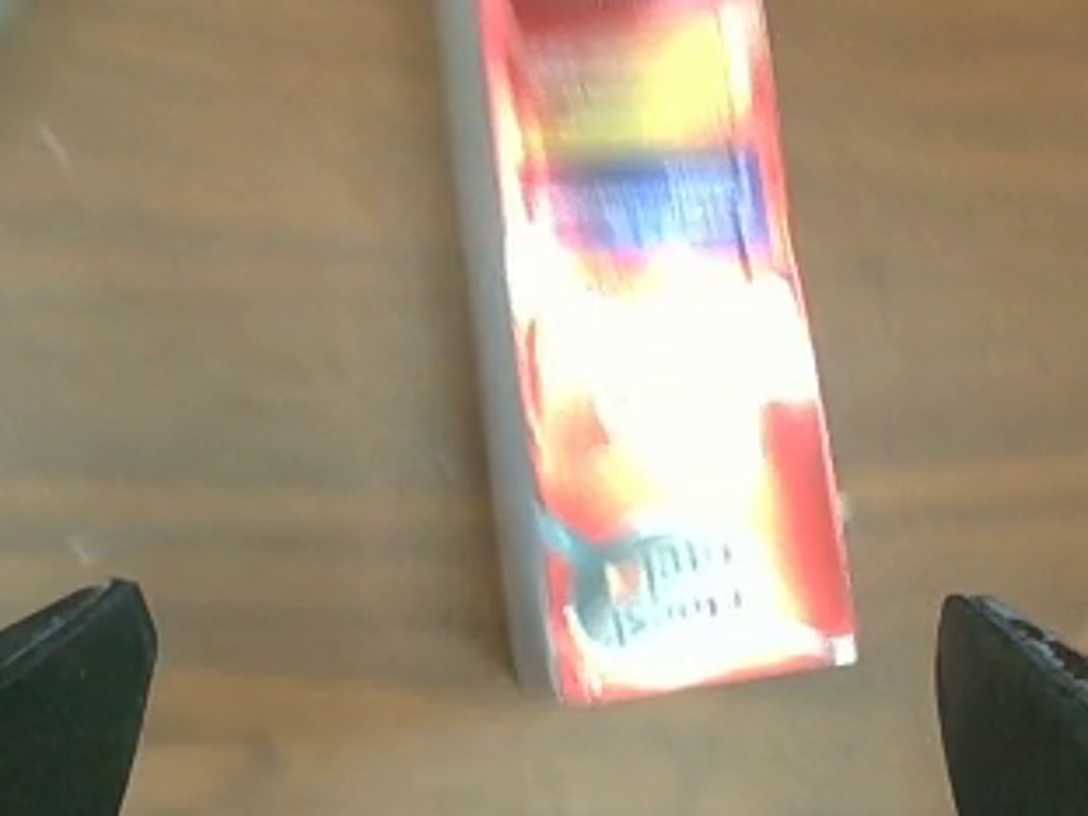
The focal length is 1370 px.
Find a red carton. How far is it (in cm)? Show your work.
Position in the image: (648, 369)
Endpoints: (459, 176), (775, 136)
Size in pixels = √((775 − 459)² + (176 − 136)²) = 319 px
Physical size ≈ 6.0 cm
Depth = focal length × physical size ÷ size in pixels = 1370 × 6.0 ÷ 319 = 25.8 cm
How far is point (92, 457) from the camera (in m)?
0.253
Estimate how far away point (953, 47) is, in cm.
31.4
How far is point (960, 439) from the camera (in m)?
0.303
